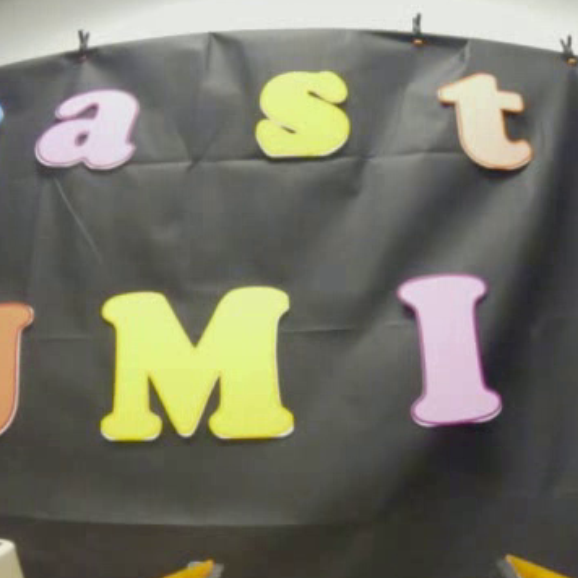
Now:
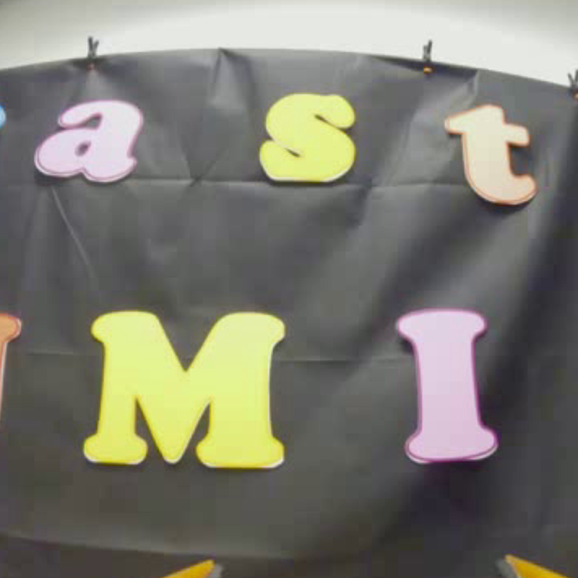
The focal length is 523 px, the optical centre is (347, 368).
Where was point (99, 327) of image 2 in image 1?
[109, 309]
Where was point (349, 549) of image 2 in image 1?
[362, 515]
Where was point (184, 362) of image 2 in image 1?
[193, 339]
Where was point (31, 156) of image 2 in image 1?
[31, 149]
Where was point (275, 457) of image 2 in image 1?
[285, 426]
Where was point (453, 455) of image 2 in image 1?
[459, 418]
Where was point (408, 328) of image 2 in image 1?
[409, 295]
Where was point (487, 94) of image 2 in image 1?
[479, 63]
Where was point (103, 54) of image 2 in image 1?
[94, 46]
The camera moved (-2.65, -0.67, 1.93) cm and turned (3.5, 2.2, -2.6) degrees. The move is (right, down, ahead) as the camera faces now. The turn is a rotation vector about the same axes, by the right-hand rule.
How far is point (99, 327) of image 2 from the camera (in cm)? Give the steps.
Same point in image 1: (109, 309)
Lens distortion: too large to triangulate
Depth by eye ~ 91.2 cm
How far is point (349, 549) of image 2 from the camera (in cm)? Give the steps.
Same point in image 1: (362, 515)
Lens distortion: too large to triangulate
Depth by eye ~ 88.2 cm
